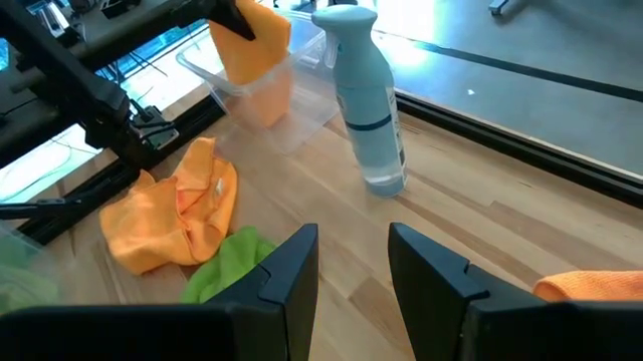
1. On which side should I place a label so it sits over the orange towel near (577,285), left or right?
right
2. Suppose a toy car drives from the orange towel near (577,285) straight to the photo's right side. Does it have to cross the middle of the photo?
no
